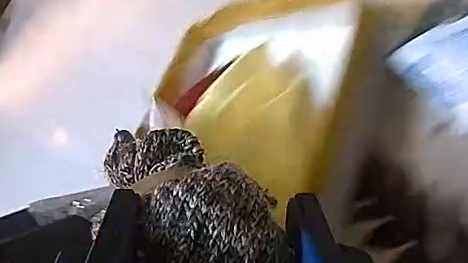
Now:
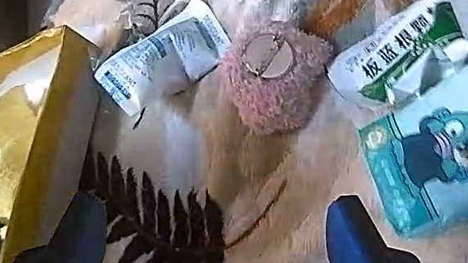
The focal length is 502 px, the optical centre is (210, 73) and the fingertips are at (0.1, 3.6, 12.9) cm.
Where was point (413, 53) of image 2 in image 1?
out of view
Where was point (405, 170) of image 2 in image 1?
out of view
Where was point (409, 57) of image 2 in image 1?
out of view
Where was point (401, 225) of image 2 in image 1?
out of view
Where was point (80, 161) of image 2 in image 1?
[359, 159]
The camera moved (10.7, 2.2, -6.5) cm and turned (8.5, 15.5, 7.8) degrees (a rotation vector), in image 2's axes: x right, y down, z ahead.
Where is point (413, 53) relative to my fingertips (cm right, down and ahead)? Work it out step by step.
Same point in image 1: out of view, so can't triangulate
Estimated depth ≈ 21.3 cm
Right of the camera ≈ 9.1 cm
Down from the camera ≈ -0.9 cm
From the fingertips = (right, down, depth) − fingertips = (9.1, -0.9, 21.3) − (0.1, 3.6, 12.9) = (9.0, -4.5, 8.4) cm
Is that point where the fingertips would close? no
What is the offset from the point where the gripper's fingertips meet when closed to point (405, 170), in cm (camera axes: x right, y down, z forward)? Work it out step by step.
Same point in image 1: out of view, so can't triangulate
Estimated depth ≈ 18.8 cm
Right of the camera ≈ 7.8 cm
Down from the camera ≈ 3.9 cm
From the fingertips = (right, down, depth) − fingertips = (7.8, 3.9, 18.8) − (0.1, 3.6, 12.9) = (7.7, 0.3, 5.9) cm
Is that point where the fingertips would close? no
